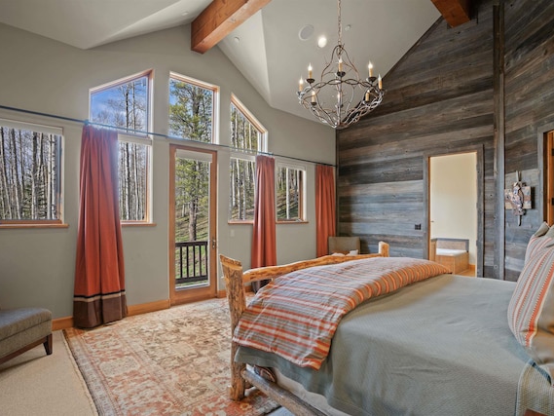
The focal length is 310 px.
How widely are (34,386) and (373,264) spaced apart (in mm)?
2598

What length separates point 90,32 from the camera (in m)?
3.42

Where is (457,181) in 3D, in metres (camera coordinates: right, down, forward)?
(3.97, -0.58, 6.71)

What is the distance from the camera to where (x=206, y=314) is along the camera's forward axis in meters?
3.93

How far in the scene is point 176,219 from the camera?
441cm

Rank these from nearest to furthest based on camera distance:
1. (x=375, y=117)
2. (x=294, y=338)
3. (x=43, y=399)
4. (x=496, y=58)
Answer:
(x=294, y=338) < (x=43, y=399) < (x=496, y=58) < (x=375, y=117)

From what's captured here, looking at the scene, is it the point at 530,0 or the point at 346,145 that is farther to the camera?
the point at 346,145

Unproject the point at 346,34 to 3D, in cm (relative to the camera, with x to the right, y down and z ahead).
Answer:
(103, -258, 459)

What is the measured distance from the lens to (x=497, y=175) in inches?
163

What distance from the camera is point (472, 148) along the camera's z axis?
4.49 m

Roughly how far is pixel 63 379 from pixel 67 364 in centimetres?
26

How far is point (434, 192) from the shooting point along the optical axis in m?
7.06

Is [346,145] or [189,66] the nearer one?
[189,66]

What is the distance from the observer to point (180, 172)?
4.47m

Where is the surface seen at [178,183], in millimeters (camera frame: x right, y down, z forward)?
(-1375, -342, 4443)

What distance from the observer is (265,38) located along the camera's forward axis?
172 inches

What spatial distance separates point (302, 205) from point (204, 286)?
7.79ft

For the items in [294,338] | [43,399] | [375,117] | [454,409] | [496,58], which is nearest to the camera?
[454,409]

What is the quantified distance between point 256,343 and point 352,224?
15.4 feet

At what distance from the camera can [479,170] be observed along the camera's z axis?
442 centimetres

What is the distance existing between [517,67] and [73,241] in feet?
18.3

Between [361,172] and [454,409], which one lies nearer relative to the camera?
[454,409]

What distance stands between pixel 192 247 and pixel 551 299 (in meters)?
4.27
